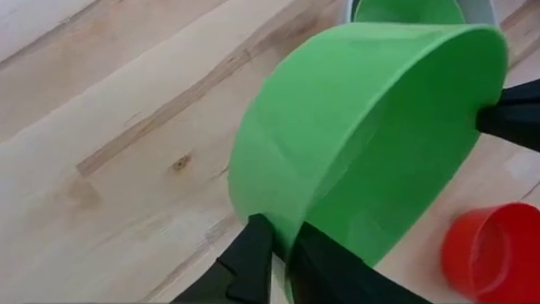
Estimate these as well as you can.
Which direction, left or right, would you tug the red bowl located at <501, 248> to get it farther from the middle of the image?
right

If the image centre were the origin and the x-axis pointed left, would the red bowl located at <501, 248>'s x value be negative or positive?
negative

